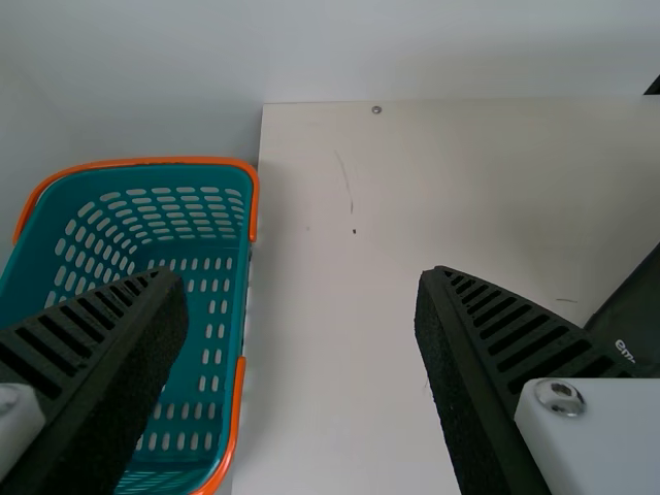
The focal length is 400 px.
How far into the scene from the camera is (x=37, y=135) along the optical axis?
0.541 meters

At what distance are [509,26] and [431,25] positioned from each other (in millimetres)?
97

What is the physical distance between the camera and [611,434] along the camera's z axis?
5.9 cm

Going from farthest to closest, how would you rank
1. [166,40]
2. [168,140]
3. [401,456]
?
[168,140]
[166,40]
[401,456]

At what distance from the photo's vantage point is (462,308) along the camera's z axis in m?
0.098

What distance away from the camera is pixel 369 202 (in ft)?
1.671

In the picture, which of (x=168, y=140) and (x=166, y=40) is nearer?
(x=166, y=40)

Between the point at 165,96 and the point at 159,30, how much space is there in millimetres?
101

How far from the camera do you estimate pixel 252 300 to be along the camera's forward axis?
1.495 ft

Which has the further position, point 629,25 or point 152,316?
point 629,25

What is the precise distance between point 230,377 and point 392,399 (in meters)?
0.164

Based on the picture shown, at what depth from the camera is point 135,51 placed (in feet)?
1.641

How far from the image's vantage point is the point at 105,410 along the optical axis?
2.90 inches

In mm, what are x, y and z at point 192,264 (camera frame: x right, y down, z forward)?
(-203, 34, 591)

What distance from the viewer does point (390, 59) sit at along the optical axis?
1.719ft

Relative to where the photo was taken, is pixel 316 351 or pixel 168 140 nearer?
pixel 316 351

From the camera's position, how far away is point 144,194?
1.654 feet

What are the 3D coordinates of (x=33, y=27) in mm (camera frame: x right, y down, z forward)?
(-349, -252, 469)

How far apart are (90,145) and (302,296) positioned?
1.489ft

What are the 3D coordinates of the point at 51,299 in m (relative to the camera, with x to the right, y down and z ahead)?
(-0.298, 0.062, 0.425)

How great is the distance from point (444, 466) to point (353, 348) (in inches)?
5.53

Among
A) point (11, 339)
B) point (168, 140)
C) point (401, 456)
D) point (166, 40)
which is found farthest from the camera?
point (168, 140)

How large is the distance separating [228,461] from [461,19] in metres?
0.532
